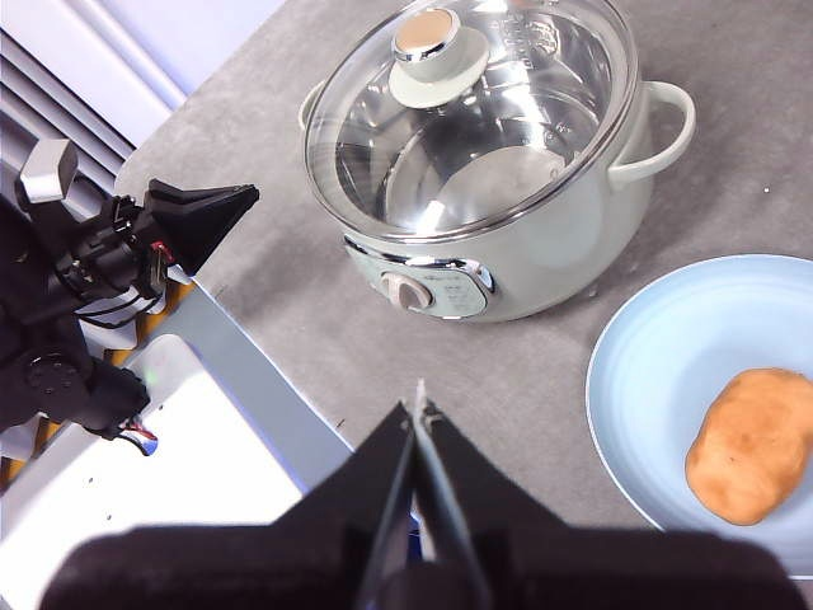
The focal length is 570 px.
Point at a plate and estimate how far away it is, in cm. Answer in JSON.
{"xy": [648, 369], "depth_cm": 39.6}
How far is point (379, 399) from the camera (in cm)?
47.2
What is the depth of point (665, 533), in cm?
5.9
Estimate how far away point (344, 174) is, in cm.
45.8
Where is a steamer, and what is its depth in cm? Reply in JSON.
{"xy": [534, 267], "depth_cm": 38.6}
